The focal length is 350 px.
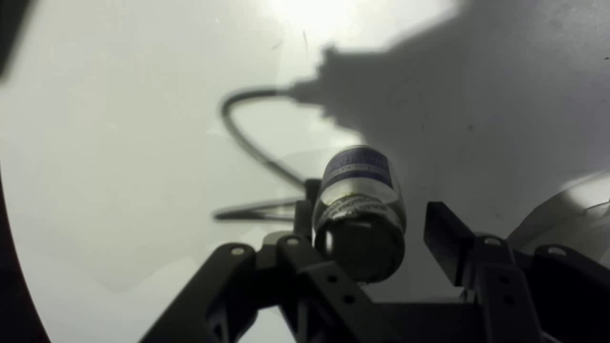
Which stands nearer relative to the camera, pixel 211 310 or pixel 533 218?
pixel 211 310

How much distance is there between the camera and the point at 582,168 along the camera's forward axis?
0.205 metres

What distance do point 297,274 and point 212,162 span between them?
0.161 m

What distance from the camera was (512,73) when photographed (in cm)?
19.3

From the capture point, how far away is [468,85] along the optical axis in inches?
7.83

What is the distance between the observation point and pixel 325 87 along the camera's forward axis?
0.212 meters

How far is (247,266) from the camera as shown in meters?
0.110

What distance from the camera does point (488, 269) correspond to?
0.328 feet

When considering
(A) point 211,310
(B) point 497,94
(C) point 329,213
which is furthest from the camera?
(B) point 497,94

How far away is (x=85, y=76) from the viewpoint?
0.769ft

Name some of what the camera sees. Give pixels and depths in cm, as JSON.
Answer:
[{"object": "purple label", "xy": [359, 164], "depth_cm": 17.8}]

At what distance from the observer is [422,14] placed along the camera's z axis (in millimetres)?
189

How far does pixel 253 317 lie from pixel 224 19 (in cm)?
16.7

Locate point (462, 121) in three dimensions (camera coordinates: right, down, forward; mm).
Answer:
(92, -31, 207)

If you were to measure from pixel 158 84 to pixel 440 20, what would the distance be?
0.174m

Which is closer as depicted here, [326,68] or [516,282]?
[516,282]

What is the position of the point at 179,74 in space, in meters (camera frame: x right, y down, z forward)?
(-0.081, -0.064, 0.223)

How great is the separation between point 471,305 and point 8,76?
1.022 ft
